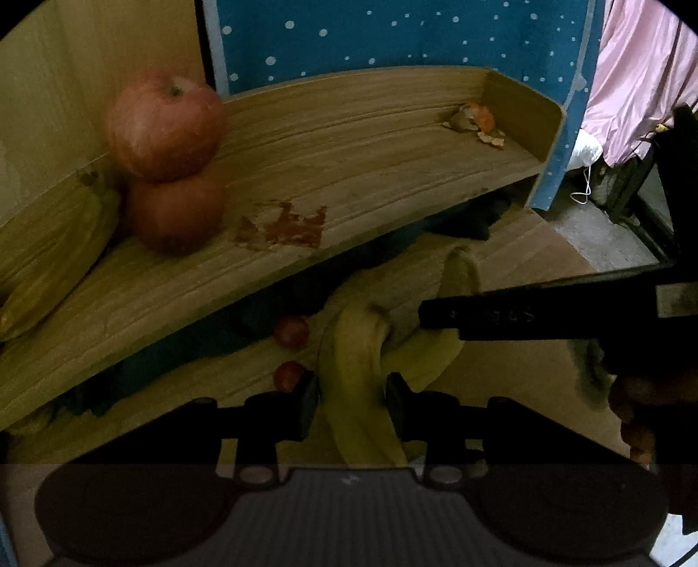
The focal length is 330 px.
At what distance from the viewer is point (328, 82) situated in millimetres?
217

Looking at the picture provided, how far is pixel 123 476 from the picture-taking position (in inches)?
2.01

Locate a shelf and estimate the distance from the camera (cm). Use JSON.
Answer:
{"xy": [349, 165], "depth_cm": 25.0}

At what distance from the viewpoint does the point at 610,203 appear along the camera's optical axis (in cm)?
148.6

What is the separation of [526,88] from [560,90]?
10.8 cm

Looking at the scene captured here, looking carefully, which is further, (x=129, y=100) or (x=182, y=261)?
(x=182, y=261)

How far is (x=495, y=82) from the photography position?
278mm

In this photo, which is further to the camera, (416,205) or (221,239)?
(416,205)

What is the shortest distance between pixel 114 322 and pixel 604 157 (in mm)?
2186

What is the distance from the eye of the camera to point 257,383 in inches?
8.75

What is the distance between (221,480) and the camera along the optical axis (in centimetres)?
5.6

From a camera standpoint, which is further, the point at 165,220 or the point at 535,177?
the point at 535,177

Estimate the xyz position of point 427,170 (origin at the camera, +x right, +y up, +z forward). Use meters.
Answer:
(0.066, 0.113, 0.254)

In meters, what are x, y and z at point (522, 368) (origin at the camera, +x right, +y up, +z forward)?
(0.139, -0.053, 0.232)

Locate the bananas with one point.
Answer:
(357, 384)

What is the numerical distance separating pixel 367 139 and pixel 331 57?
8.5 cm

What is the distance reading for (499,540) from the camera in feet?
0.129

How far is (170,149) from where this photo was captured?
0.424 ft

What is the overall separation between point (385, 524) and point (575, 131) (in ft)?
1.788
